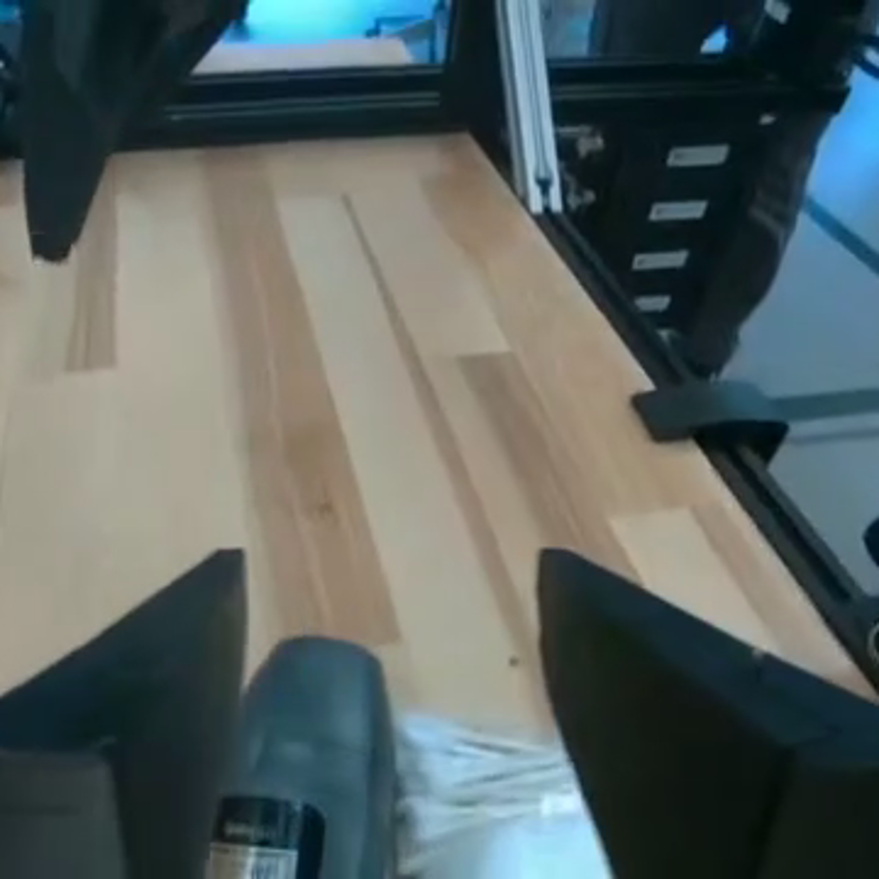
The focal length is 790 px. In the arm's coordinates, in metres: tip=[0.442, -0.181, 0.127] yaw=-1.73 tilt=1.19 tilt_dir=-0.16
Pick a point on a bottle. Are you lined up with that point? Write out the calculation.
Bottle: at (303, 758)
Where the gripper would land if it went straight down: (375, 853)
Error right in the image ≈ -0.016 m
Error up in the image ≈ 0.019 m
Image right, in the arm's axes = (cos(yaw), sin(yaw)) = (cos(-1.73), sin(-1.73)) = (-0.159, -0.987)
Image up, in the arm's axes = (-sin(yaw), cos(yaw)) = (0.987, -0.159)
Move = error right × image right + error up × image up = -0.016 × (-0.159, -0.987) + 0.019 × (0.987, -0.159) = (0.021, 0.013) m
Goal = tip + move = (0.442, -0.181) + (0.021, 0.013) = (0.463, -0.168) m
Distance to move = √(0.021² + 0.013²) = 0.025 m
Lined up (within 0.02 m)? 0.025 ≥ 0.02, so no
